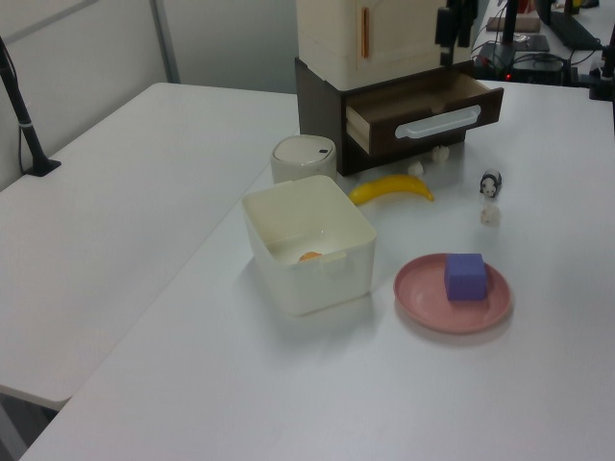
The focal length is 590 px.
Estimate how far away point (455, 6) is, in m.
0.972
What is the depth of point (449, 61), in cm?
102.2
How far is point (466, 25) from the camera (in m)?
1.066
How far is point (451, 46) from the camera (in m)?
1.005
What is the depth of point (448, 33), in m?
0.971
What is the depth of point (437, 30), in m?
0.977
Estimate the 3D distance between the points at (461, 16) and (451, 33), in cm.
4.3
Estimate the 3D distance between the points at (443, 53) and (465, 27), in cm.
10.1
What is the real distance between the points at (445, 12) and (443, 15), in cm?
0.5
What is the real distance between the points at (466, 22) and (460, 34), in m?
0.023
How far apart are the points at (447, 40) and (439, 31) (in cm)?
2.1
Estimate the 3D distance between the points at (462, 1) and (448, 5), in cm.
2.9
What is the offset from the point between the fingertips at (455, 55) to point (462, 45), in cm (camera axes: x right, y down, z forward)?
2.1, -2.6, 2.7
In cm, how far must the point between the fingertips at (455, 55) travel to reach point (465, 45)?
4.3
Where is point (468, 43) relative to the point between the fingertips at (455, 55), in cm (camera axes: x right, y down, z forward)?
3.0, -2.7, 1.9
